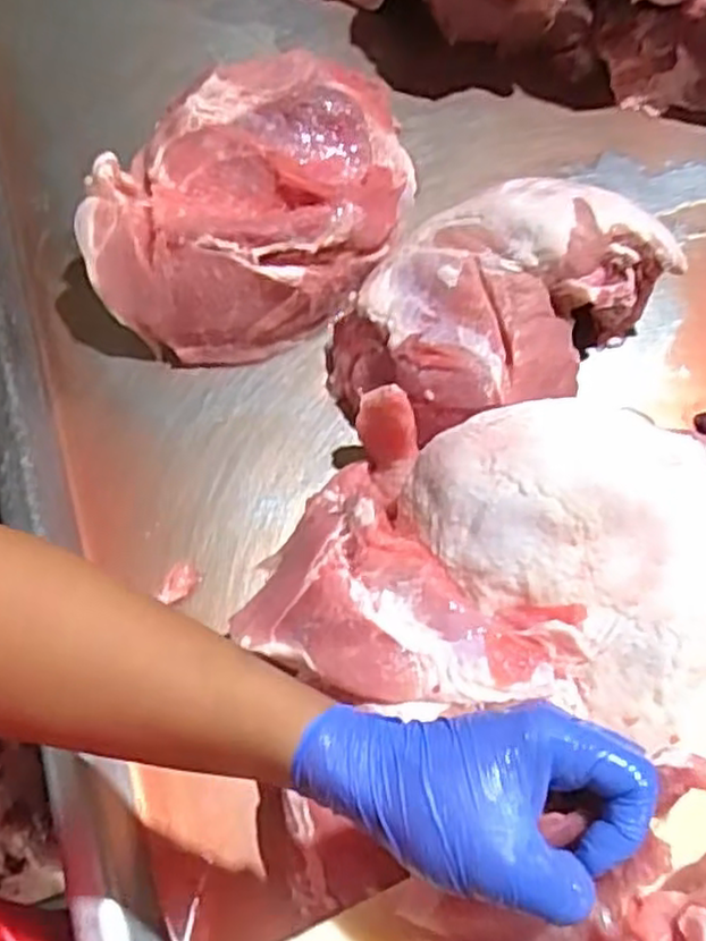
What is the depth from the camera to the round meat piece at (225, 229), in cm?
68.4
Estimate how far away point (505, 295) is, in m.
0.56
